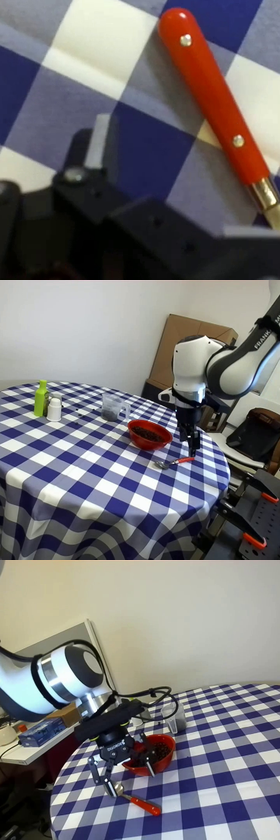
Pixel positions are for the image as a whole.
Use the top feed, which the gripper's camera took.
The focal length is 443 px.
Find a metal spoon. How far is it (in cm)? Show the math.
Pixel: (216, 101)
Edges: (212, 131), (242, 115)
Span in pixels = sqrt((242 - 212)^2 + (131 - 115)^2) = 34 px
Physical span: about 1.5 cm
Depth = focal length * physical span / span in pixels = 443 * 1.5 / 34 = 19.5 cm
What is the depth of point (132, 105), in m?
0.21
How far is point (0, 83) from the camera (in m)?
0.21
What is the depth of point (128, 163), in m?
0.21
